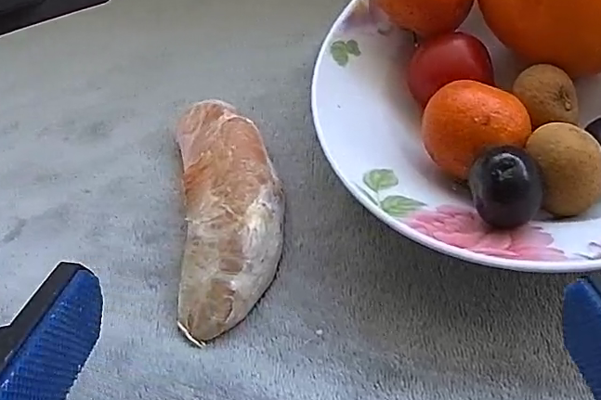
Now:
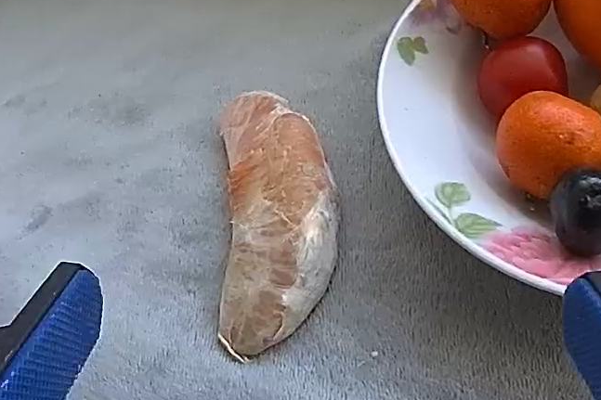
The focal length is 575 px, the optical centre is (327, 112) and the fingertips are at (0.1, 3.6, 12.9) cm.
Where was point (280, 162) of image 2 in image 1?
[225, 161]
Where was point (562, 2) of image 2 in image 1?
out of view
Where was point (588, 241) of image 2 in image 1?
[505, 214]
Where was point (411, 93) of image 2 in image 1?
[343, 91]
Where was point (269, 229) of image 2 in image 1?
[217, 221]
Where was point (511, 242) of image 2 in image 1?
[434, 219]
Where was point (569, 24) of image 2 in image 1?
[492, 18]
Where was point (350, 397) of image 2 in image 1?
[297, 372]
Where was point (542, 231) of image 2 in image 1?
[464, 208]
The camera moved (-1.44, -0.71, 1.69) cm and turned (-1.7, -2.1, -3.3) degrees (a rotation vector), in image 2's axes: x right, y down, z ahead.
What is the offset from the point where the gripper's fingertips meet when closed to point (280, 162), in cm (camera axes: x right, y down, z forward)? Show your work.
Same point in image 1: (225, 161)
Lens distortion: small
With the camera's turn undone = (225, 161) rotated by (1.7, 2.1, 3.3) degrees = (245, 138)
Parallax in x = 245 − 280 = -35 px
Pixels from centre = 245 − 327 = -82 px
Depth = (focal length × move right − pixels from centre × move ahead) / parallax = (575 × (-1.44) − (-82) × 1.69) / (-35) = (-828 − (-138.58)) / (-35) = -689.42 / (-35) = 19.7 cm
Right of the camera = (x − centre x) × depth / focal length = (280 − 327) × 19.7 / 575 = -1.6 cm
Down from the camera = (y − centre y) × depth / focal length = (162 − 112) × 19.7 / 575 = 1.7 cm
Offset = (right, down, depth) − fingertips = (-1.6, 1.7, 19.7) − (0.1, 3.6, 12.9) = (-1.7, -1.9, 6.8) cm
Between the fingers? no
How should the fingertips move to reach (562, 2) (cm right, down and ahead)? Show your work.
Same point in image 1: out of view, so can't triangulate
Estimated depth ≈ 19.1 cm
Right of the camera ≈ 8.4 cm
Down from the camera ≈ -3.9 cm
Offset = (right, down, depth) − fingertips = (8.4, -3.9, 19.1) − (0.1, 3.6, 12.9) = (8.3, -7.5, 6.2) cm
Between the fingers? no
